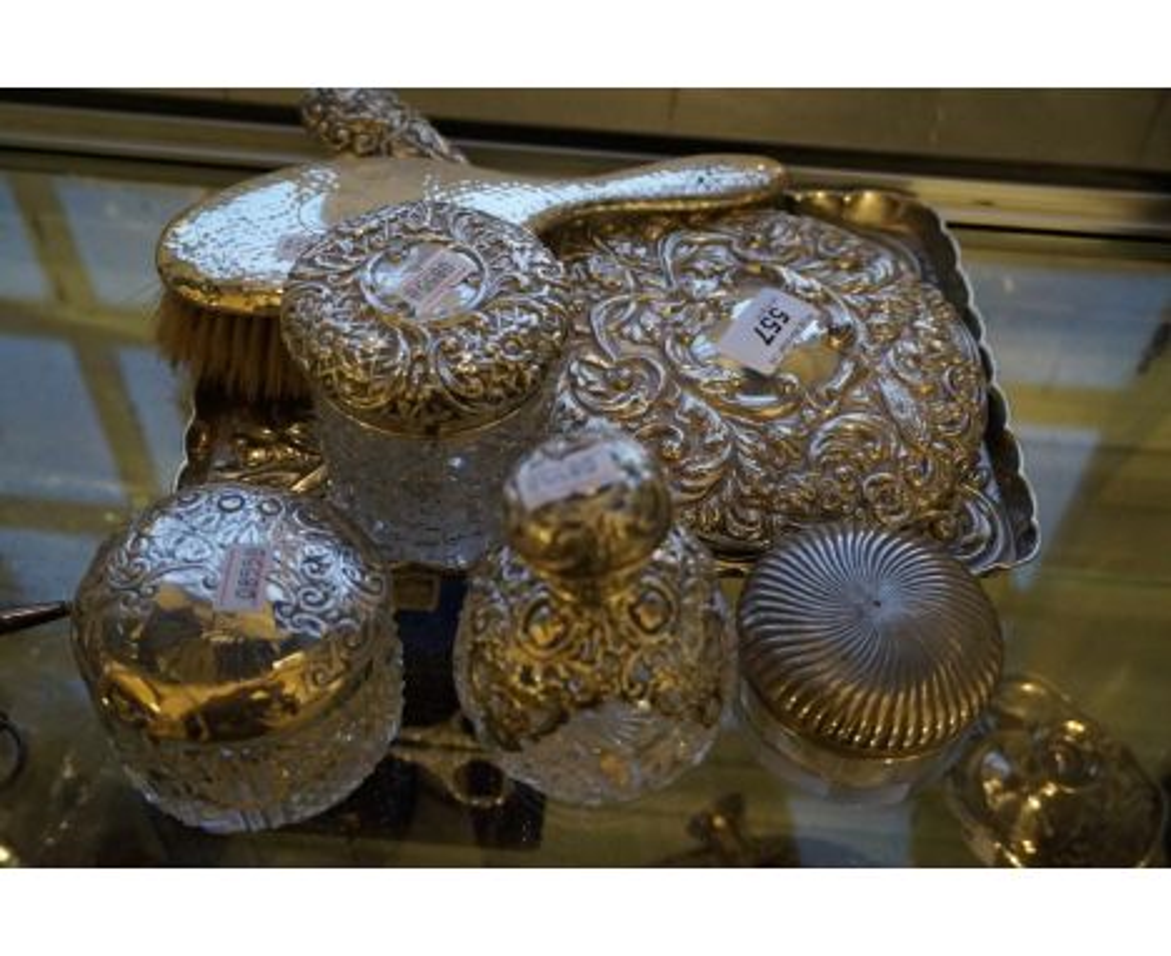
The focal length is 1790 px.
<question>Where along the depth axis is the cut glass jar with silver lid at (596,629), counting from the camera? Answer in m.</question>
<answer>That's 0.504 m.</answer>
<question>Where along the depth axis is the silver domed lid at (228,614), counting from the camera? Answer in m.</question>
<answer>That's 0.514 m.</answer>
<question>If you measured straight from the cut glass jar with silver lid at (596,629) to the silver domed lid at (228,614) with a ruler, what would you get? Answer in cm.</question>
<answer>Just about 10.6 cm.</answer>
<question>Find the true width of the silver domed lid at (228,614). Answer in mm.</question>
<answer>93 mm wide.</answer>
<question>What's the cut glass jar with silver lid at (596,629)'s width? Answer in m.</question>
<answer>Around 0.077 m, I'd say.</answer>
